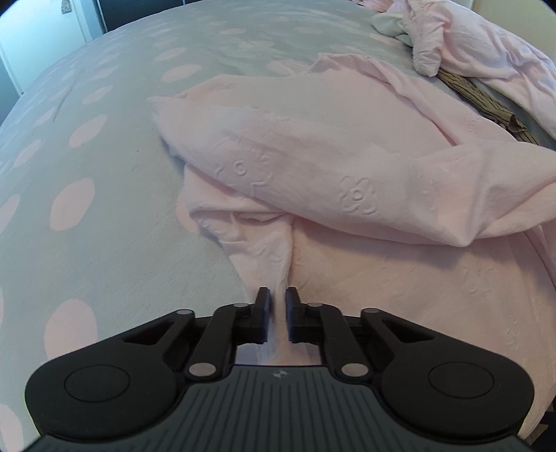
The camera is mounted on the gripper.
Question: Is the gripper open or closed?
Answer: Closed or nearly closed

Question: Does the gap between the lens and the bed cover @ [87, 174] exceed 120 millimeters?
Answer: Yes

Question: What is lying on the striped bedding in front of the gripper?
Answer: The bedding has pale dots rather than stripes, and a light pinkish piece of fabric is lying on it.

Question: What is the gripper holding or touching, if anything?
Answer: The gripper's finger tips appear to be pinching or touching a fold of the pale pinkish fabric.

